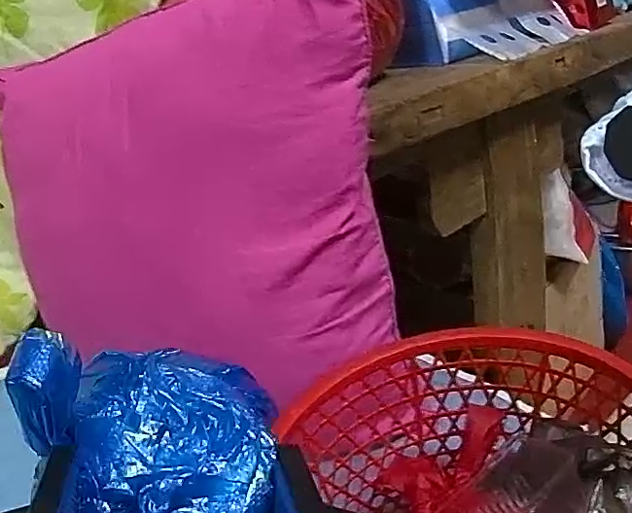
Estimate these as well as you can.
Could you estimate how far the crumpled blue plastic bag at pixel x=171, y=487 is from the camera? As far as I can tell, the crumpled blue plastic bag at pixel x=171, y=487 is 9.9 cm from the camera.
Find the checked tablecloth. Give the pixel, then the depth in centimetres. I don't see a checked tablecloth.
From the camera, how far is the magenta pillow at pixel x=200, y=186? The magenta pillow at pixel x=200, y=186 has a depth from the camera of 38.3 cm.
What's the camera depth reading for the wooden table at pixel x=511, y=98? The depth of the wooden table at pixel x=511, y=98 is 53.8 cm.
